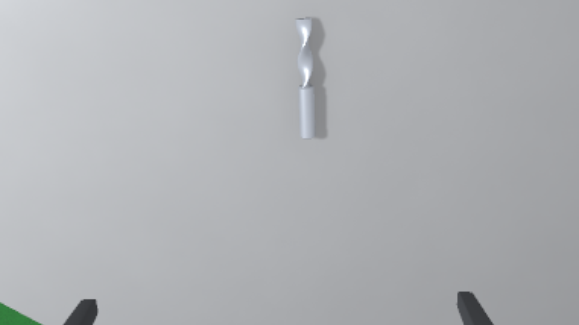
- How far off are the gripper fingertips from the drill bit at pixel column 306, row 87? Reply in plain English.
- Around 239 millimetres to the drill bit at pixel column 306, row 87.
